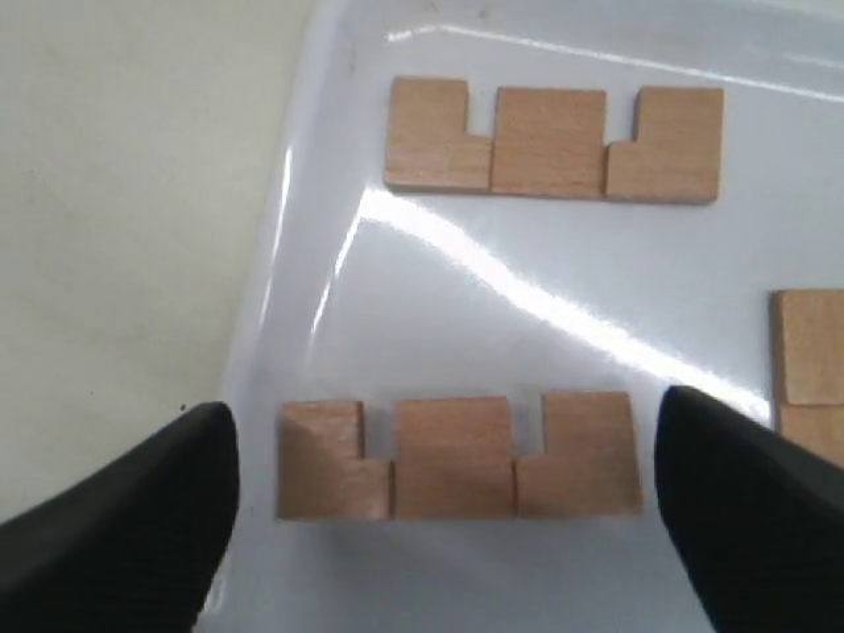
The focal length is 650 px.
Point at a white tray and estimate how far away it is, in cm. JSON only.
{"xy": [385, 297], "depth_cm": 15.7}
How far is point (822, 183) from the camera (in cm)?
14.8
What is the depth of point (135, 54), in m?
0.168
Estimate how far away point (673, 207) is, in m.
0.152
